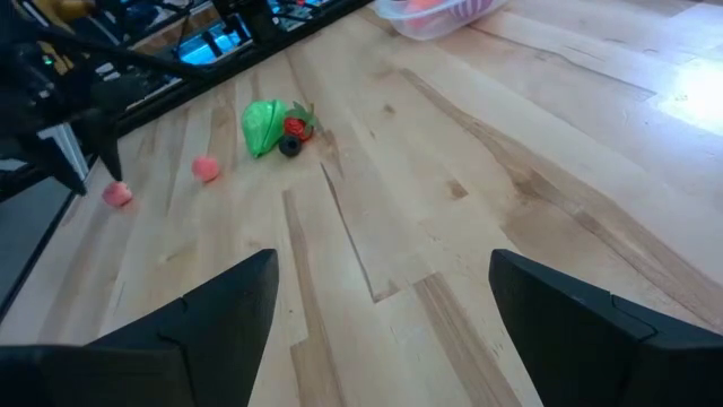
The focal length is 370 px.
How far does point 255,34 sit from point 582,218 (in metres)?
0.62

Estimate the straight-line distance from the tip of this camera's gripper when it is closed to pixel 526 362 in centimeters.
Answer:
4.2

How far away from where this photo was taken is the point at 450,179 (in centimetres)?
27.1

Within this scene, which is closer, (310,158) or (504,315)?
(504,315)

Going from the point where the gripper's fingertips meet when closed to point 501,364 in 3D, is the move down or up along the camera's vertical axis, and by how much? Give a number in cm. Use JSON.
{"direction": "down", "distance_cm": 5.7}

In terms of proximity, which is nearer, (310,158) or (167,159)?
(310,158)

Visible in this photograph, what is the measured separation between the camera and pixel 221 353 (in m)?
0.06

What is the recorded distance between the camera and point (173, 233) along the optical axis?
0.37 metres

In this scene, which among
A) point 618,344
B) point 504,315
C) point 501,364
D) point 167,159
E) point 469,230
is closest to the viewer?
point 618,344

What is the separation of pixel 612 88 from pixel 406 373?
0.25 metres

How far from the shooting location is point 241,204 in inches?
14.04

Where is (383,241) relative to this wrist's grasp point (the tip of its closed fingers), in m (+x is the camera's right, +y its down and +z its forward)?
(0.005, 0.007, 0.145)

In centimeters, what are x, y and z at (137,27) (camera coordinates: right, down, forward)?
(-104.1, -82.6, 169.8)

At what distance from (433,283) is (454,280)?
0.01 meters

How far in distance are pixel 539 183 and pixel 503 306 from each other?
0.16 m

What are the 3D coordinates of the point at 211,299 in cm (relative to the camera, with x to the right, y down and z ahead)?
(-2.9, 1.8, 7.1)

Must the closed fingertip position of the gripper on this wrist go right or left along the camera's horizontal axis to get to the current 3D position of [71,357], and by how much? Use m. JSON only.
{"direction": "left", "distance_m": 0.037}

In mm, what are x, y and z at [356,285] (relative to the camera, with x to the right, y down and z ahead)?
(-3, 52, 237)

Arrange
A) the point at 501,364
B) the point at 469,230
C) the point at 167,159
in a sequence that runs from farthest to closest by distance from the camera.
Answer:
the point at 167,159
the point at 469,230
the point at 501,364

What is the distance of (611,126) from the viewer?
246 millimetres

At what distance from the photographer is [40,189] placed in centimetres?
63.3

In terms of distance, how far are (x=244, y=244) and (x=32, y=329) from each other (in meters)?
0.23

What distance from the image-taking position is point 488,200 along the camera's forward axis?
0.798 feet

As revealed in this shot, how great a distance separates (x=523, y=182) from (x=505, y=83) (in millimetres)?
129

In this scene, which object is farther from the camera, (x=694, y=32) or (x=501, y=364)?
(x=694, y=32)

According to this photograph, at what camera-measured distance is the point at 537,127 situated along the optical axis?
0.27m

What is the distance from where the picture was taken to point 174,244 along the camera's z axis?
1.153 ft
